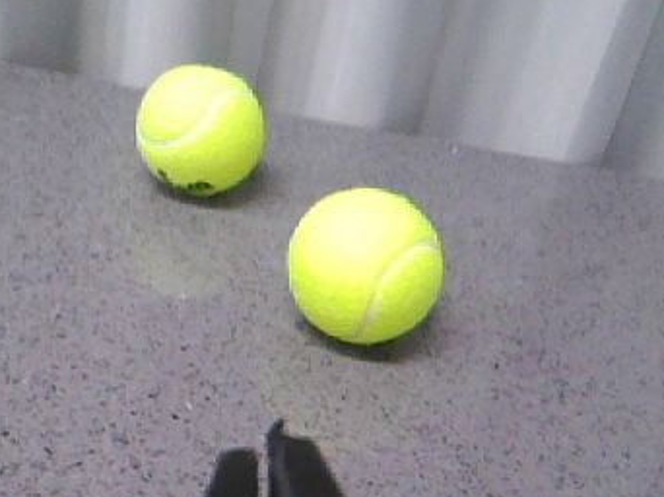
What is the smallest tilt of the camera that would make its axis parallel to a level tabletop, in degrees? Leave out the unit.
29
